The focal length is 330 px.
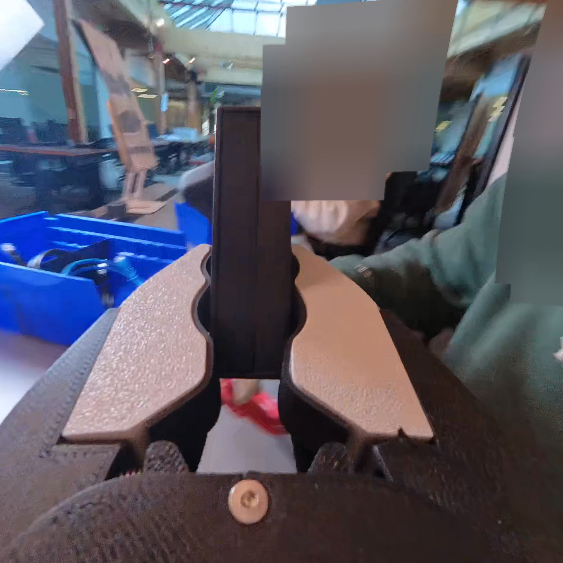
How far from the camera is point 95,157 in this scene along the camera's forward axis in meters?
3.247

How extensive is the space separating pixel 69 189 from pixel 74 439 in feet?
16.015

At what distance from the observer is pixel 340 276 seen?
0.111 m

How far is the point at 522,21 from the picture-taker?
486.4 cm

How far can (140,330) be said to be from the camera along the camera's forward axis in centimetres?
8.3

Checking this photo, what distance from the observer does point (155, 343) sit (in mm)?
80

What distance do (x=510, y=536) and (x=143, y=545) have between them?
0.054 metres

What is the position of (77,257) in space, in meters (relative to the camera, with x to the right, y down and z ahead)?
(-0.302, -0.036, 0.461)

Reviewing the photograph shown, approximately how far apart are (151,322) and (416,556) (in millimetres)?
70

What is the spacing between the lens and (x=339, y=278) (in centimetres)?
11.0

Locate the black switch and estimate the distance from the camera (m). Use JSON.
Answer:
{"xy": [242, 242], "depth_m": 0.097}

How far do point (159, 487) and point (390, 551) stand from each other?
3.4 cm

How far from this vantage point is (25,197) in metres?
3.958

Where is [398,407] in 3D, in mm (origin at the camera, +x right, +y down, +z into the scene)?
(23, 26, 71)

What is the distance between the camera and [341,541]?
0.048 m
